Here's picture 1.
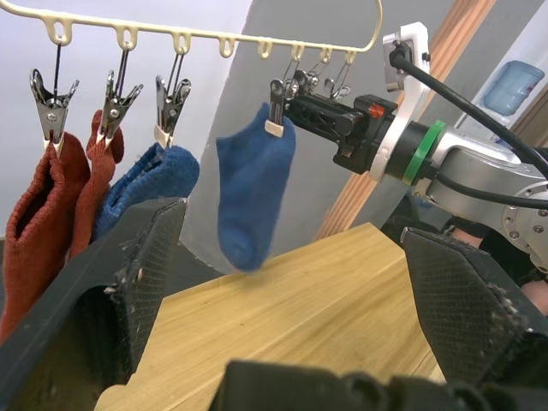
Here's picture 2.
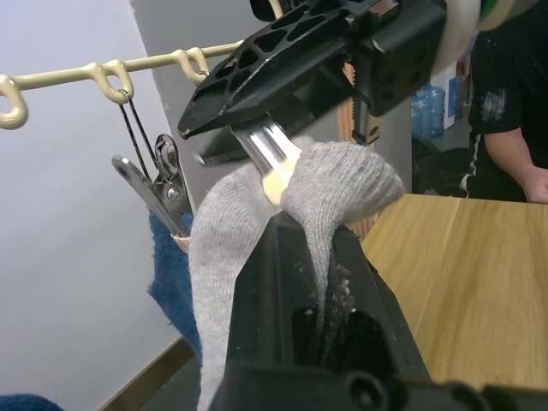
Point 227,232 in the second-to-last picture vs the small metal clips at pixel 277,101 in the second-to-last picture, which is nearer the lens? the small metal clips at pixel 277,101 in the second-to-last picture
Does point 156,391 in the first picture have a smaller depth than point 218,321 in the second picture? no
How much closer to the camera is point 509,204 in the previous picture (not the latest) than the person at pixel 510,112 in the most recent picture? 54.8 cm
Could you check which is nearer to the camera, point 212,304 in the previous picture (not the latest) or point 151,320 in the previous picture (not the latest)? point 151,320 in the previous picture (not the latest)
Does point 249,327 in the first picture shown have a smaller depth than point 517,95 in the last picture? yes
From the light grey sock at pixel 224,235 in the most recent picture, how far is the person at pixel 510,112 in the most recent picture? approximately 91.2 cm
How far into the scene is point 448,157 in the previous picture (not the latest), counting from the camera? approximately 25.3 cm
